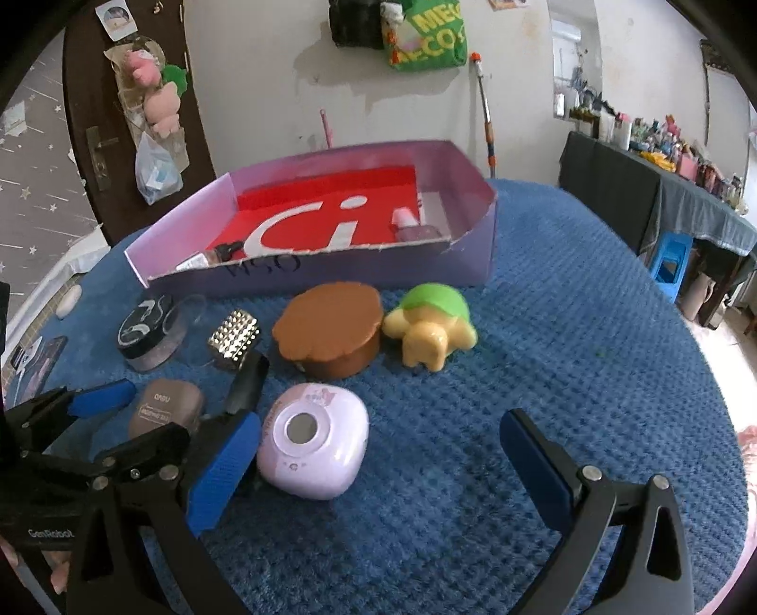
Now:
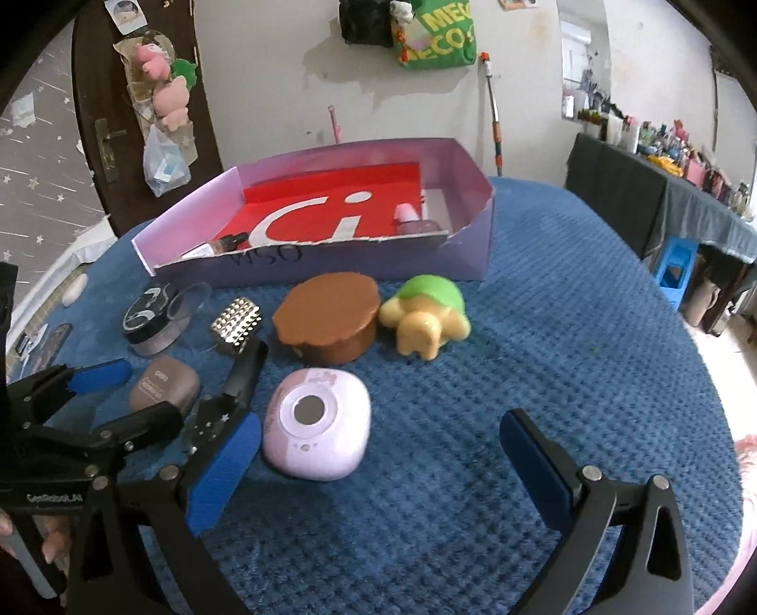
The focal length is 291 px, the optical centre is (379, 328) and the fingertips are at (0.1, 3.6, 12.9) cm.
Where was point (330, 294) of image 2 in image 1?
[331, 306]
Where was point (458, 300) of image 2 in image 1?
[464, 309]
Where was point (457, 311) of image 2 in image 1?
[463, 320]
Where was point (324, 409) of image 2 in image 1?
[317, 427]
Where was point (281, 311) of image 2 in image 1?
[281, 324]
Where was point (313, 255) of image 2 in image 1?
[311, 264]
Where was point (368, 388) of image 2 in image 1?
[370, 403]
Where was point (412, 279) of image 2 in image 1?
[416, 288]
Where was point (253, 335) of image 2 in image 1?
[252, 349]
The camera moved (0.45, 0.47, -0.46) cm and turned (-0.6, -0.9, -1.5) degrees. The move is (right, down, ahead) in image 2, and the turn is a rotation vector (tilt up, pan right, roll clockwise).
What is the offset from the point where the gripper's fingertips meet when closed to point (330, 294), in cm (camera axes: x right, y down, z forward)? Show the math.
In image 1: (331, 306)
Lens distortion: small
Without the rotation = (331, 306) rotated by (0.6, 0.9, 1.5) degrees = (336, 302)
Disparity in y = 302 - 294 = 8 px, too small to triangulate
Depth ≈ 16.3 cm
Right of the camera = (x - centre x) × depth / focal length = (330 - 379) × 16.3 / 291 = -2.7 cm
Down from the camera = (y - centre y) × depth / focal length = (294 - 328) × 16.3 / 291 = -1.9 cm
Offset = (right, down, depth) - fingertips = (-2.7, -1.9, 16.3) - (0.1, 3.6, 12.9) = (-2.8, -5.5, 3.4) cm
Between the fingers? no
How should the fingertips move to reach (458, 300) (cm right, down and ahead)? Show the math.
In image 1: (464, 309)
Lens distortion: small
Without the rotation = (464, 309) rotated by (0.6, 0.9, 1.5) degrees = (470, 308)
Disparity in x = 470 - 458 = 12 px
Pixels from centre = 470 - 379 = 91 px
Depth = (focal length × move right - pixels from centre × move ahead) / disparity = (291 × 0.45 - 91 × (-0.46)) / 12 = (130.95 - (-41.86)) / 12 = 172.81 / 12 = 14.4 cm
Right of the camera = (x - centre x) × depth / focal length = (458 - 379) × 14.4 / 291 = 3.9 cm
Down from the camera = (y - centre y) × depth / focal length = (300 - 328) × 14.4 / 291 = -1.4 cm
Offset = (right, down, depth) - fingertips = (3.9, -1.4, 14.4) - (0.1, 3.6, 12.9) = (3.8, -5.0, 1.5) cm
Between the fingers? no
